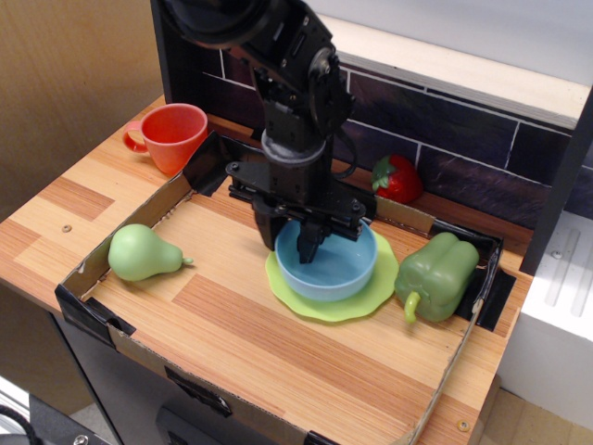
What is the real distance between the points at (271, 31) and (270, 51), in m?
0.010
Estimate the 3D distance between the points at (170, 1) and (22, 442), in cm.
20.6
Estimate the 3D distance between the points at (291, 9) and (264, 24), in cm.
1.9
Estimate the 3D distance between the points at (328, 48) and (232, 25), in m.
0.085
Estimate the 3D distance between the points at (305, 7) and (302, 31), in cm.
1.1
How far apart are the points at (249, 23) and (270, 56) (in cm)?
4.3
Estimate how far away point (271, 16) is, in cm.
25.5
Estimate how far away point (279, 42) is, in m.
0.266
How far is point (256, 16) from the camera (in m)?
0.225
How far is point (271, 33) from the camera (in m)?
0.262
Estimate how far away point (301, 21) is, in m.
0.267
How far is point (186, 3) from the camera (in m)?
0.216
